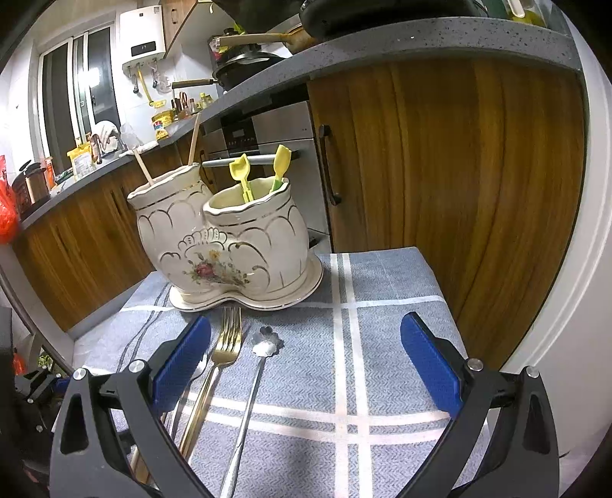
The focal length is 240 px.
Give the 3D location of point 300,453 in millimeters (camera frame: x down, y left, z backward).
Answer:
(135, 2, -114)

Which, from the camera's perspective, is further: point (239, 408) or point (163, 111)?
point (163, 111)

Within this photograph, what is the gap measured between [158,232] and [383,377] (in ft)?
0.738

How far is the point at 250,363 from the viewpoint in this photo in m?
0.189

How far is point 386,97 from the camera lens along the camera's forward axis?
26.6 centimetres

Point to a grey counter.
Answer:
[421, 42]

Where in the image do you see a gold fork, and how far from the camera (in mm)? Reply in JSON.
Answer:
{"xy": [218, 368], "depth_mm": 187}

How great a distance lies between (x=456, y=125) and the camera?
0.711 ft

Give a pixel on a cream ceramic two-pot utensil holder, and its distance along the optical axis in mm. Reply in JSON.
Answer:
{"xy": [230, 245], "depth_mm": 184}

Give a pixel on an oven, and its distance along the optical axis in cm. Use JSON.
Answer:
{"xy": [275, 138], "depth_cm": 48.6}

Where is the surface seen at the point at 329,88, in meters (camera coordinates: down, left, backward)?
(-0.270, -0.043, -0.323)

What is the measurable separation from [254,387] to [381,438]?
4.20 inches

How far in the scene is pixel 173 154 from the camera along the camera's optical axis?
109.9 centimetres

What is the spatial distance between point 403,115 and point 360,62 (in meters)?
0.099

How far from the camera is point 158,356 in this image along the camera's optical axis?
71 millimetres

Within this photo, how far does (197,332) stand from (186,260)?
124 mm

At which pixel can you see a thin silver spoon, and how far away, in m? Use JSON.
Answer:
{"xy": [253, 387], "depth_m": 0.167}

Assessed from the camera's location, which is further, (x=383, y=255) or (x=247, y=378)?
(x=383, y=255)

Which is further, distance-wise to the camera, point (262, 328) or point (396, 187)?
point (396, 187)

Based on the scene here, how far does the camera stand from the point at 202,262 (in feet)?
0.673

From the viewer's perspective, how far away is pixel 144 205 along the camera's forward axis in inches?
6.85

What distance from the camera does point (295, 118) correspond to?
0.411 m
